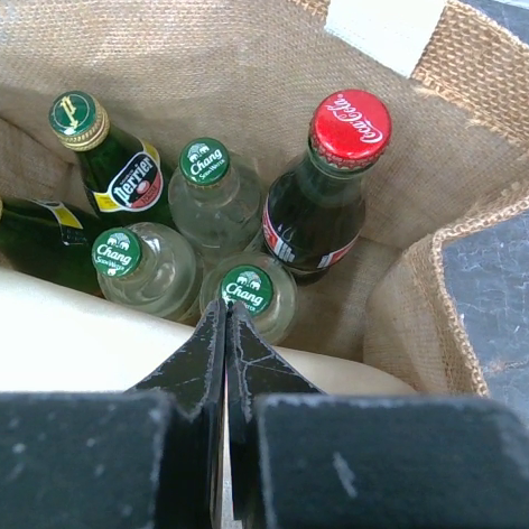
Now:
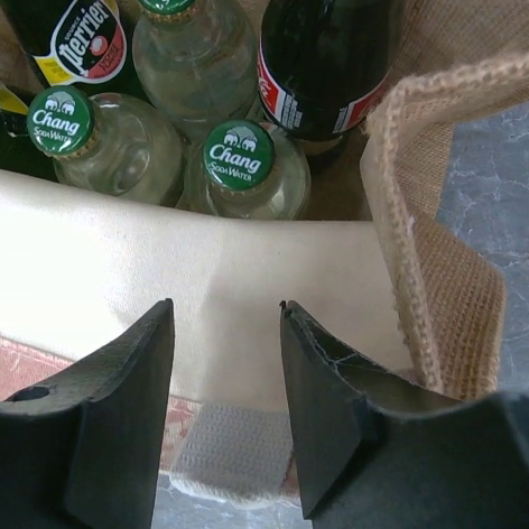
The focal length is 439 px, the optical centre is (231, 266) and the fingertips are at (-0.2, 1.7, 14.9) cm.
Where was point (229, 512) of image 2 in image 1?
out of view
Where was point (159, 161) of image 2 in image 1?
[182, 277]
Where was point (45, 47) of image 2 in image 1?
[103, 188]
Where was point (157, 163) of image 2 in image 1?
[180, 278]
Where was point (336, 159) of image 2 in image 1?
[320, 278]
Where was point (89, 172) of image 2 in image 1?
[125, 285]
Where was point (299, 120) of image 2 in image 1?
[292, 258]
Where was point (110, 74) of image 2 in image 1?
[147, 205]
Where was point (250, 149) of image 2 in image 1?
[255, 288]
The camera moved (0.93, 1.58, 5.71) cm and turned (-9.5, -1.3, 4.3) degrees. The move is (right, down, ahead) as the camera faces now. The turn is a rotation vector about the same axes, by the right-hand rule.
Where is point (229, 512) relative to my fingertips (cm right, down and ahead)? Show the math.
Match in image 1: out of view, so can't triangulate
Depth by eye ≈ 32.8 cm
Right of the camera ≈ -0.2 cm
Down from the camera ≈ 18.6 cm
Offset = (right, down, depth) − fingertips = (-0.2, 18.6, 32.8) − (-0.2, 1.7, 14.9) = (0.0, 16.9, 17.9) cm
Between the fingers? no
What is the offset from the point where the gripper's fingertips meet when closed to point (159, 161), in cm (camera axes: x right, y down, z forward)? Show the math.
Match in image 1: (182, 277)
Lens distortion: small
Corrected for the turn = (182, 277) rotated by (9.5, 1.3, -4.3) degrees = (190, 207)
Shift in y = 207 − 161 = 46 px
Pixels from centre = 207 − 266 = -59 px
Depth = (focal length × move down − pixels from centre × move ahead) ÷ shift = (439 × 1.58 − (-59) × 5.71) ÷ 46 = (693.62 − (-336.89)) ÷ 46 = 1030.51 ÷ 46 = 22.4 cm
Right of the camera = (x − centre x) × depth ÷ focal length = (159 − 231) × 22.4 ÷ 439 = -3.7 cm
Down from the camera = (y − centre y) × depth ÷ focal length = (161 − 266) × 22.4 ÷ 439 = -5.4 cm
Offset = (right, down, depth) − fingertips = (-3.7, -5.4, 22.4) − (-0.2, 1.7, 14.9) = (-3.5, -7.1, 7.5) cm
Between the fingers? no
